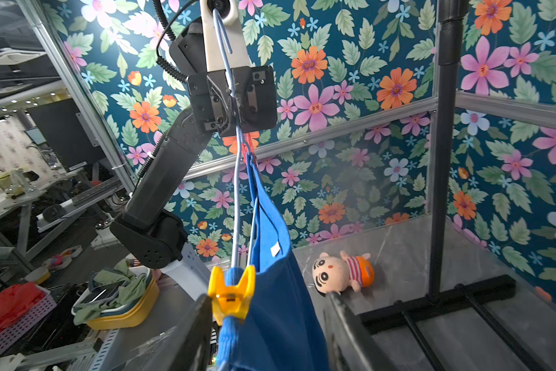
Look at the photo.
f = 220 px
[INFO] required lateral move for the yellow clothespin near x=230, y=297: left
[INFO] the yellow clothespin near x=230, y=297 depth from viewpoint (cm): 9
